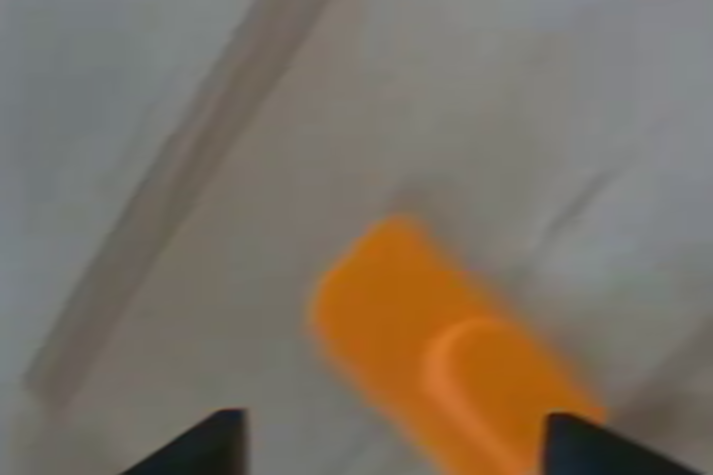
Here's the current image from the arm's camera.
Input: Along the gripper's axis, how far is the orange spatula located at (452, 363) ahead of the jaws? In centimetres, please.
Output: 2.8 centimetres
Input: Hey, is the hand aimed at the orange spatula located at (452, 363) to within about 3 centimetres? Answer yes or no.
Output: yes
